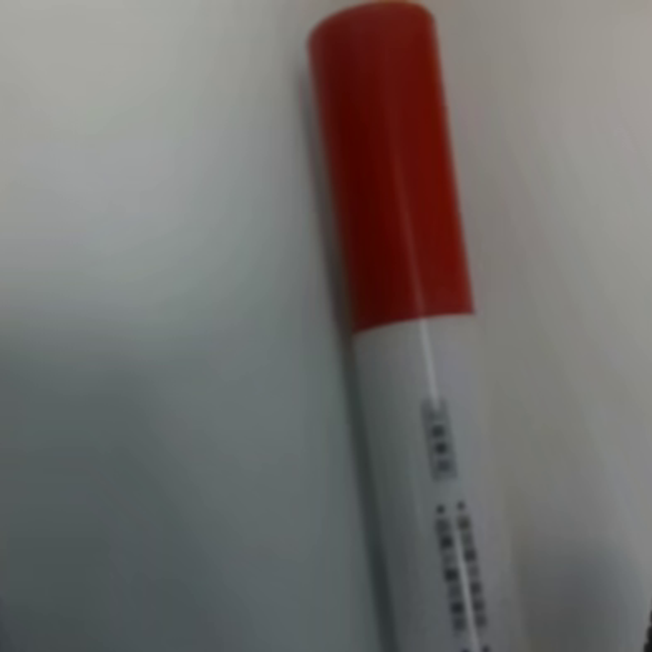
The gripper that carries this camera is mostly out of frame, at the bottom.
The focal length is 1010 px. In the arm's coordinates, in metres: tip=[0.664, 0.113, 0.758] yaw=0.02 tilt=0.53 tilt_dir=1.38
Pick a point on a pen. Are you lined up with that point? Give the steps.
Pen: pixel (428, 432)
Going straight down, the gripper lands at: (309, 640)
Error right in the image: about 0.012 m
Error up in the image: about 0.026 m
Image right, in the arm's axes = (cos(yaw), sin(yaw)) = (cos(0.02), sin(0.02)) = (1.000, 0.020)
Image up, in the arm's axes = (-sin(yaw), cos(yaw)) = (-0.020, 1.000)
Move = error right * image right + error up * image up = 0.012 * (1.000, 0.020) + 0.026 * (-0.020, 1.000) = (0.011, 0.026) m
New position = tip + move = (0.664, 0.113) + (0.011, 0.026) = (0.675, 0.139) m
Distance to move = sqrt(0.011^2 + 0.026^2) = 0.028 m
Lined up (within 0.02 m)? 0.028 >= 0.02, so no
